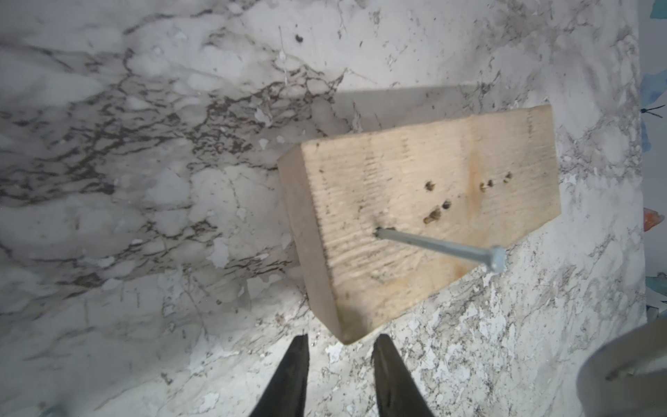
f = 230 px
The vector from the surface at column 271, row 157 to the surface at column 63, row 95 has a length of 3.0 inches.
Of the surface at column 196, row 360 and the surface at column 508, row 28, the one with the larger depth is the surface at column 508, row 28.
The distance from the surface at column 508, row 28 to the surface at column 196, row 360 is 12.8 inches.
